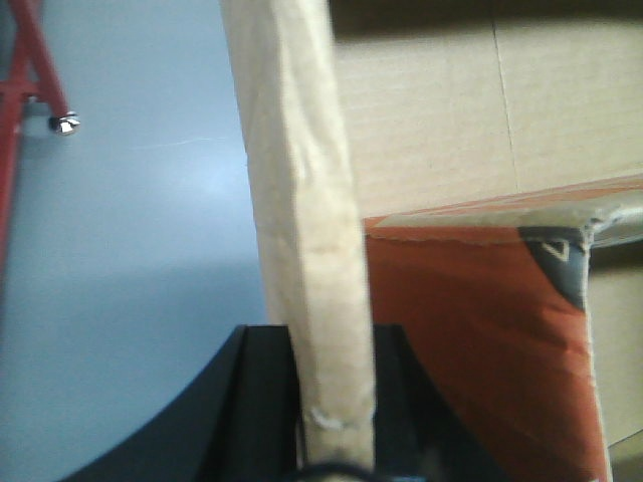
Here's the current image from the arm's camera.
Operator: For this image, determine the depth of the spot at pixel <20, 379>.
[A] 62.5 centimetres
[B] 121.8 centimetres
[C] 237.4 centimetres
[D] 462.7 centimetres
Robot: B
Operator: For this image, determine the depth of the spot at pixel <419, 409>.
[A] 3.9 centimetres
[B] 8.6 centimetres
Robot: B
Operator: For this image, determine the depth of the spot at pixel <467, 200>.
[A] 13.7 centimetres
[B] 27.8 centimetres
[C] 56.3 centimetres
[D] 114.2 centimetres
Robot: B
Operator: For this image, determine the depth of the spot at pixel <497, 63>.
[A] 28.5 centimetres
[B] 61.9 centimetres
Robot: A
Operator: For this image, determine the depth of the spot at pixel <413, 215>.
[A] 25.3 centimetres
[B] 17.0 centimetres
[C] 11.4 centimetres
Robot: A
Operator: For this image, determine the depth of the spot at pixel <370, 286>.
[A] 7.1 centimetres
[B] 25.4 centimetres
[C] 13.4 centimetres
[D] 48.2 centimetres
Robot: B
